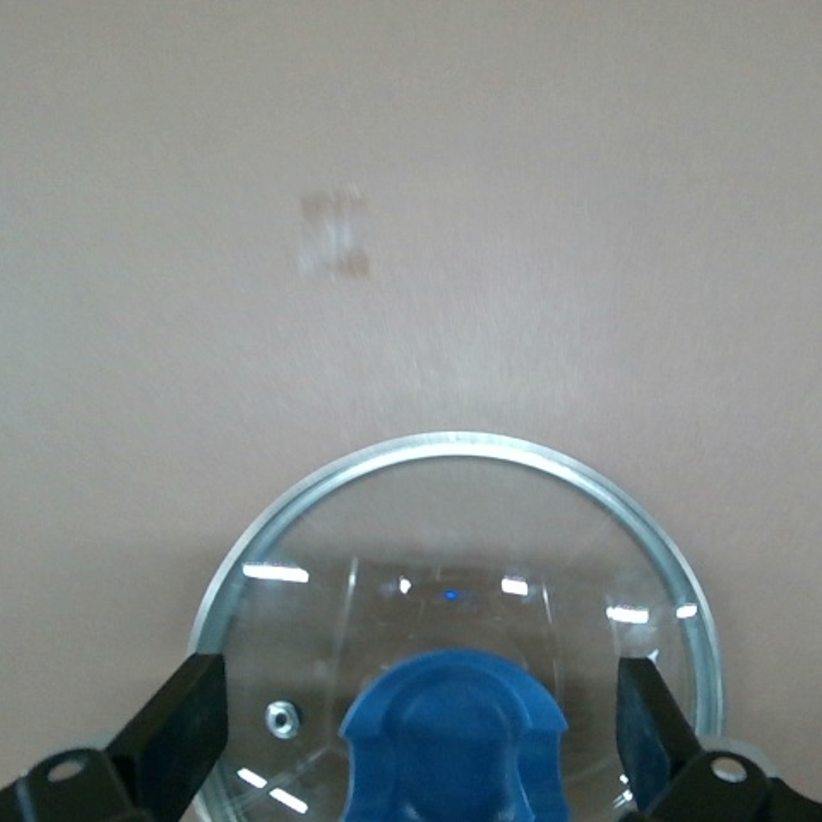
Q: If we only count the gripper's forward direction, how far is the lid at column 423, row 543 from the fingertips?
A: 55 mm
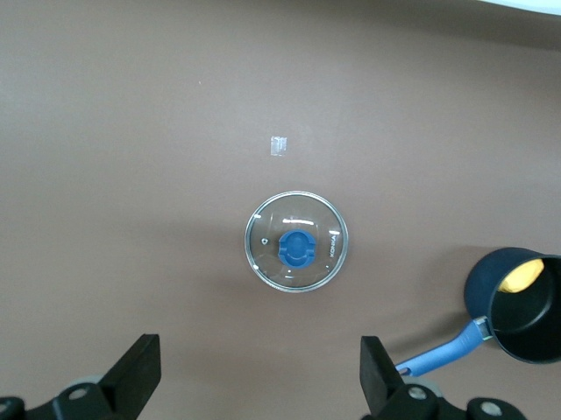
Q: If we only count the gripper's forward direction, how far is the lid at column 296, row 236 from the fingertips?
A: 369 mm
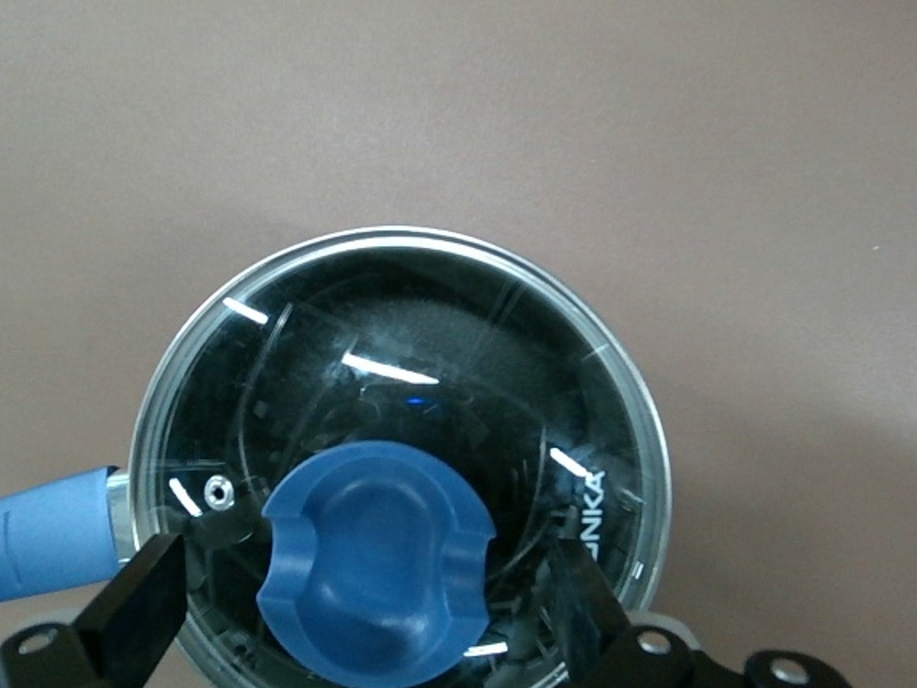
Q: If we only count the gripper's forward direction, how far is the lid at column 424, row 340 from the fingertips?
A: 36 mm
